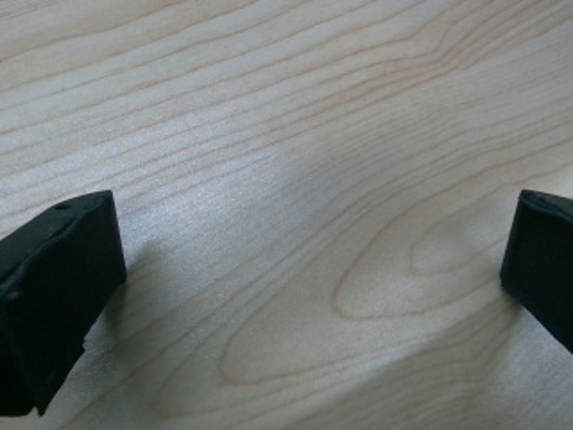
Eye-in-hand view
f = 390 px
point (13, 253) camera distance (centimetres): 6
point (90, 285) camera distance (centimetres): 8
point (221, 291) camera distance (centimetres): 10
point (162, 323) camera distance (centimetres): 9
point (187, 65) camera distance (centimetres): 12
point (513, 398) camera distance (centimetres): 9
